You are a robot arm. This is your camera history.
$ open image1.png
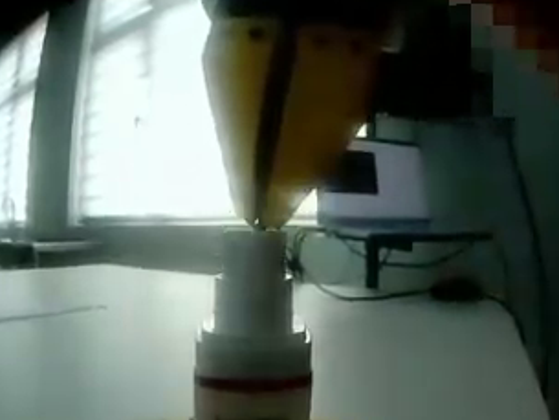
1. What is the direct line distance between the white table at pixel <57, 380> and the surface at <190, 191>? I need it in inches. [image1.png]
59.9
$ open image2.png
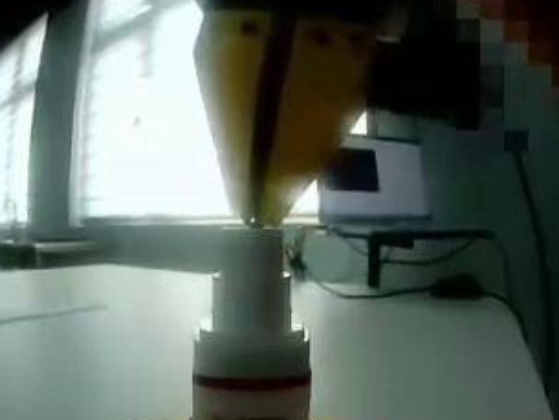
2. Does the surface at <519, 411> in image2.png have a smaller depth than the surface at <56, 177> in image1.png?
Yes.
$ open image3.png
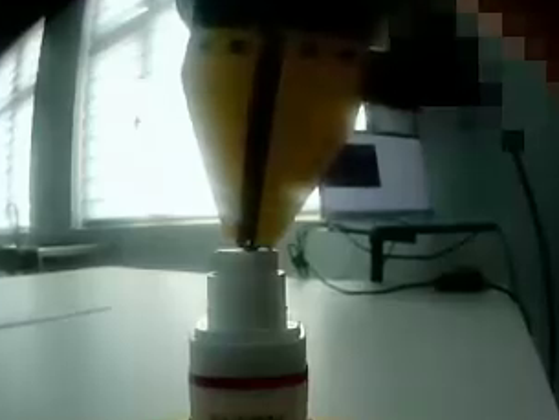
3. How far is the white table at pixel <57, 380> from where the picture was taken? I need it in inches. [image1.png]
9.5
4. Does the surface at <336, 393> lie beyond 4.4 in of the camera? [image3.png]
Yes.
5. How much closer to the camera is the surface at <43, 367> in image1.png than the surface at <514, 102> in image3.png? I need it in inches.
27.2
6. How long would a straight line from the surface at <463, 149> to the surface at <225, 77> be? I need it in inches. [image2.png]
45.5
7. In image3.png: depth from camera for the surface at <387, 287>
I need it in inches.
28.8
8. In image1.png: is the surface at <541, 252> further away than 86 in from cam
No.
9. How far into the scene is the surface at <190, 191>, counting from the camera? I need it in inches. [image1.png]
68.1
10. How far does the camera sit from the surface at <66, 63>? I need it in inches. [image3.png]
89.8
